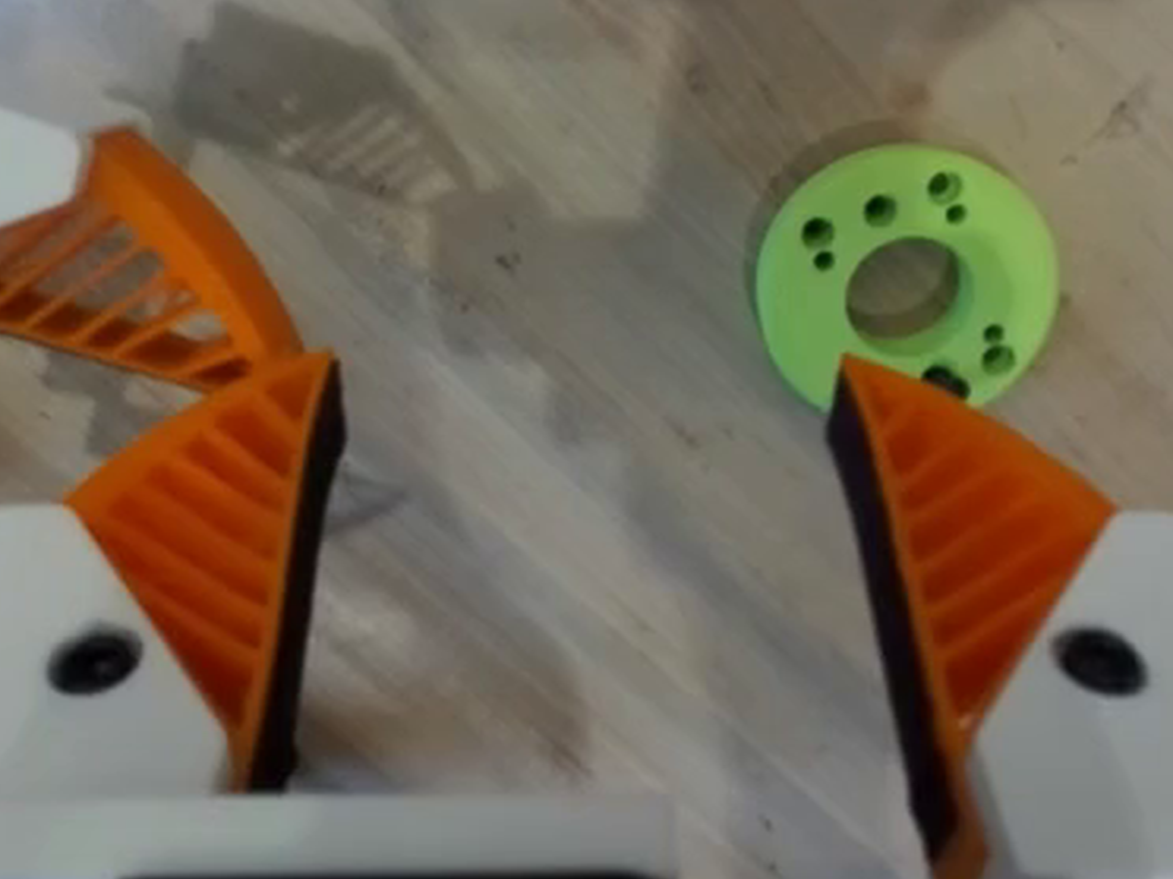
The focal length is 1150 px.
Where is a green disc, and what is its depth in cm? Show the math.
Pixel: (903, 190)
Edges: (754, 281), (1053, 269)
Size in pixels = sqrt((1053 - 754)^2 + (281 - 269)^2) = 299 px
Actual size ≈ 8.8 cm
Depth = focal length * actual size / size in pixels = 1150 * 8.8 / 299 = 33.8 cm
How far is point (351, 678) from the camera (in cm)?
42.9
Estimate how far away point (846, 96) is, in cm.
34.4
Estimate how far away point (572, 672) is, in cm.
42.1
